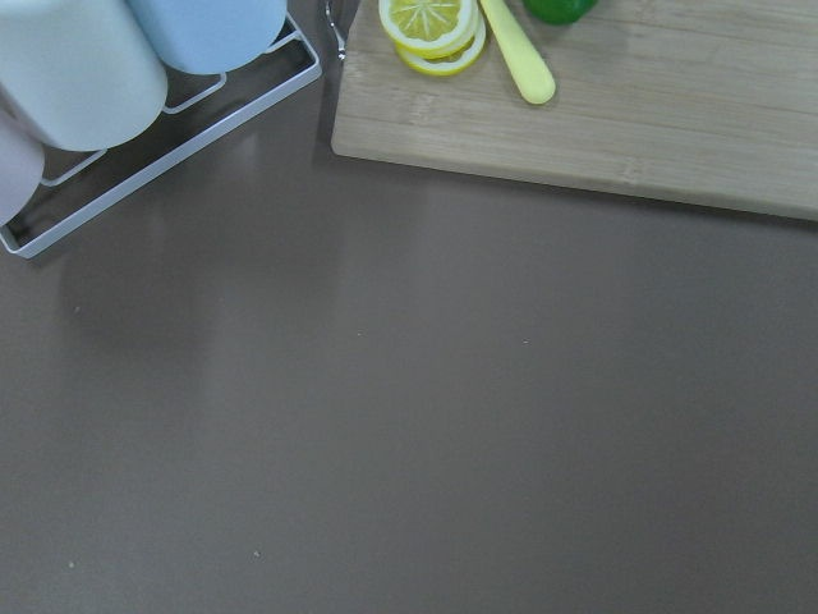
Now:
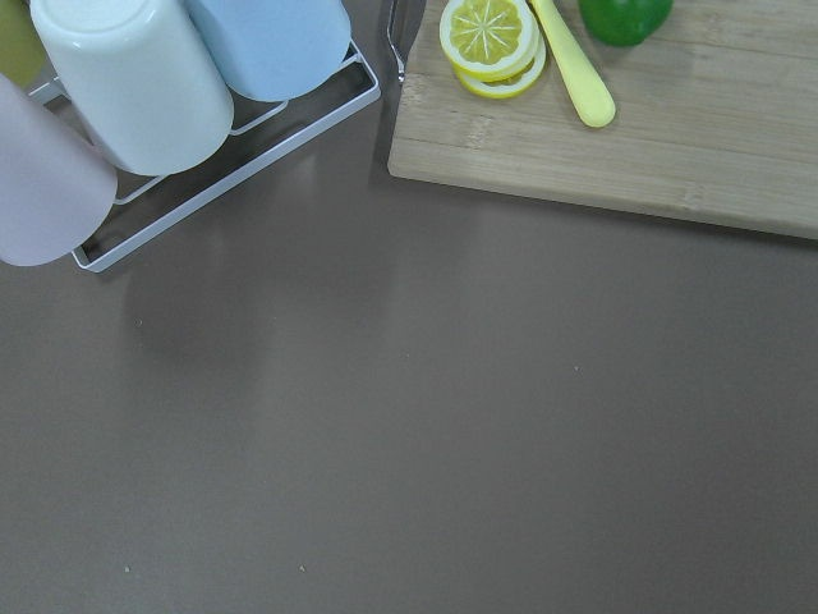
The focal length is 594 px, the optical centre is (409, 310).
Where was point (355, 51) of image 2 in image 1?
[294, 28]
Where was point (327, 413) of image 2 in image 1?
[276, 396]
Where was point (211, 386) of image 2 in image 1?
[153, 373]
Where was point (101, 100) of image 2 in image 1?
[23, 70]
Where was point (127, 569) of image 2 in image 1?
[69, 565]
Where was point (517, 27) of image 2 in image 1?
[456, 4]
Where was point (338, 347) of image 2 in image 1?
[284, 328]
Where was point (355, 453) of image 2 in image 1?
[305, 435]
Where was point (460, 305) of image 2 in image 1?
[408, 283]
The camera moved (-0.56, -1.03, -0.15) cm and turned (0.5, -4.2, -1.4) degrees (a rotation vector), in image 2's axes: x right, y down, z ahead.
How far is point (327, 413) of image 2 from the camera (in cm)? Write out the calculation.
In image 1: (276, 396)
Lens distortion: small
Without the rotation = (276, 396) rotated by (-0.5, 4.2, 1.4) degrees = (319, 397)
Parallax in y = 397 − 413 = -16 px
Pixels from centre = 397 − 310 = 87 px
Depth = (focal length × move down − pixels from centre × move ahead) ÷ parallax = (594 × (-1.03) − 87 × (-0.15)) ÷ (-16) = (-611.82 − (-13.05)) ÷ (-16) = -598.77 ÷ (-16) = 37.4 cm
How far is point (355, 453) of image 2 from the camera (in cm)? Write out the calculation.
In image 1: (305, 435)
Lens distortion: small
Without the rotation = (305, 435) rotated by (-0.5, 4.2, 1.4) degrees = (346, 437)
Parallax in y = 437 − 453 = -16 px
Pixels from centre = 437 − 310 = 127 px
Depth = (focal length × move down − pixels from centre × move ahead) ÷ parallax = (594 × (-1.03) − 127 × (-0.15)) ÷ (-16) = (-611.82 − (-19.05)) ÷ (-16) = -592.77 ÷ (-16) = 37.0 cm
